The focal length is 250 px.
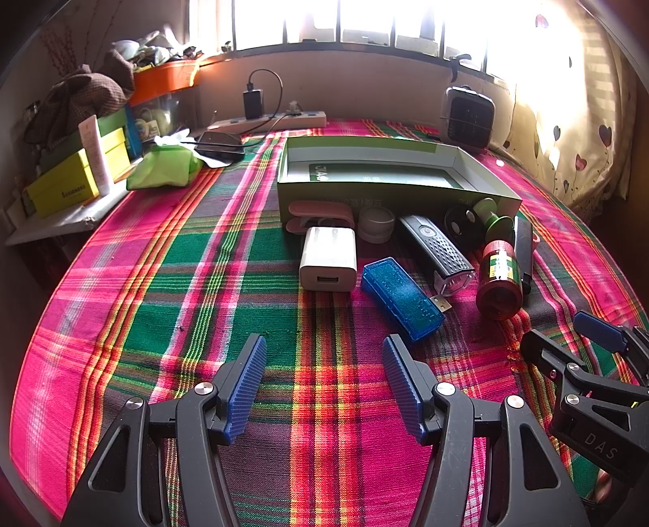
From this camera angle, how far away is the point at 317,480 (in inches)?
3.10

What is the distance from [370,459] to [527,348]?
0.374ft

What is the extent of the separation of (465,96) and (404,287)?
18.50 inches

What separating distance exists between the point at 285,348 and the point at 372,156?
27.1 centimetres

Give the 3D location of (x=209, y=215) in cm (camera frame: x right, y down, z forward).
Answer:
(-10.8, -5.7, 21.5)

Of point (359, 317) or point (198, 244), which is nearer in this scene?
point (359, 317)

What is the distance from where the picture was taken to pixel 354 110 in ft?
1.803

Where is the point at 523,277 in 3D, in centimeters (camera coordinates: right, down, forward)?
(15.1, 0.1, 14.6)

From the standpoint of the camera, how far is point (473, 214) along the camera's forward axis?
0.605 feet

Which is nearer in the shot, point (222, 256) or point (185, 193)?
point (222, 256)

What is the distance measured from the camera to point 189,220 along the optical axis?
0.210m

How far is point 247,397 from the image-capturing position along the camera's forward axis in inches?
3.24

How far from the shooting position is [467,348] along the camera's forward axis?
12.2cm

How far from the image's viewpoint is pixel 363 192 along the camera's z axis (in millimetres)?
181

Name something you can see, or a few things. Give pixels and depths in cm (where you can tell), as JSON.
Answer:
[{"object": "shelf", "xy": [61, 223]}, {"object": "black torch", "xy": [436, 249], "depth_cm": 14.7}, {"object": "box", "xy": [390, 193], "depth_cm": 18.2}, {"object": "cloth", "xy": [162, 284], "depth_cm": 15.4}, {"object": "white charger", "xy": [329, 260], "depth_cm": 14.2}, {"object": "small white pot", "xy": [376, 224], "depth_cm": 17.5}]

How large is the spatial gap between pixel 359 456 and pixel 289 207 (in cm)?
15.8

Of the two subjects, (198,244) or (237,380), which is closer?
(237,380)

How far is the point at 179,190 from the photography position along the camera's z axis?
260 millimetres
